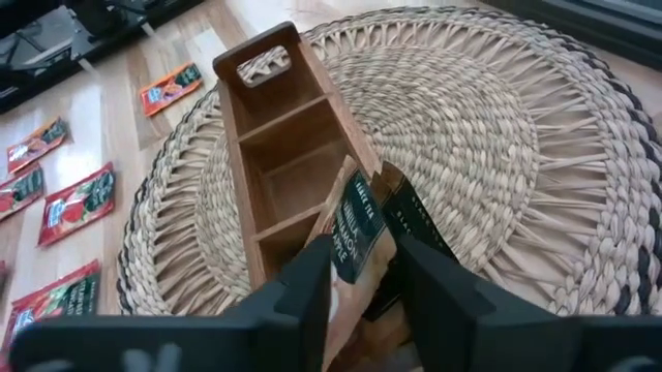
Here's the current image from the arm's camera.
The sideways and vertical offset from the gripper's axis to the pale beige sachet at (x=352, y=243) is 0.004 m to the left and 0.003 m up.
